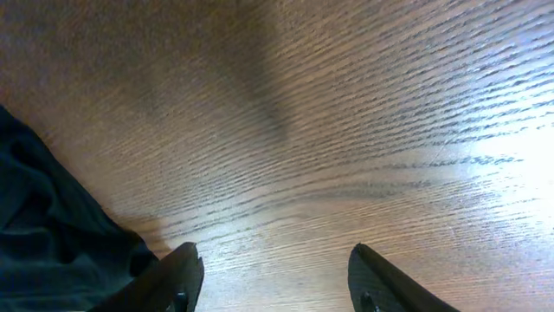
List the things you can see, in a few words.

Wood-grain surface, dark fabric, gripper fingertips

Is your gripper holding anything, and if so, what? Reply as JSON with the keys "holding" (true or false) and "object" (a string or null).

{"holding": false, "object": null}

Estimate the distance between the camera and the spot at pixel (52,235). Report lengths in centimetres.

18.4 cm.

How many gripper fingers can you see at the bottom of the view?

Two gripper fingers are visible.

